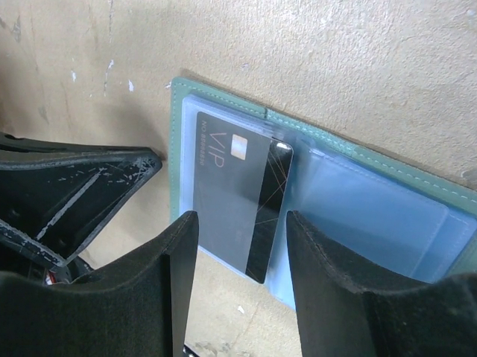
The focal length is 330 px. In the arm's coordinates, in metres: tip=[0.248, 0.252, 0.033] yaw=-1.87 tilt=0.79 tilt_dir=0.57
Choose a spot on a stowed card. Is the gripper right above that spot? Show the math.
Stowed card: pixel (242, 160)
Going straight down, the gripper lands at: (256, 207)
Gap right in the image ≈ -0.008 m
Gap up in the image ≈ 0.023 m
Image right, in the arm's axes = (cos(yaw), sin(yaw)) = (cos(-1.87), sin(-1.87)) = (-0.295, -0.956)
Image up, in the arm's axes = (-sin(yaw), cos(yaw)) = (0.956, -0.295)
Move = gap right × image right + gap up × image up = -0.008 × (-0.295, -0.956) + 0.023 × (0.956, -0.295) = (0.024, 0.001) m
New position = tip + move = (0.248, 0.252) + (0.024, 0.001) = (0.272, 0.253) m
Distance to move = √(0.024² + 0.001²) = 0.024 m
Lined up (within 0.02 m)? 0.024 ≥ 0.02, so no
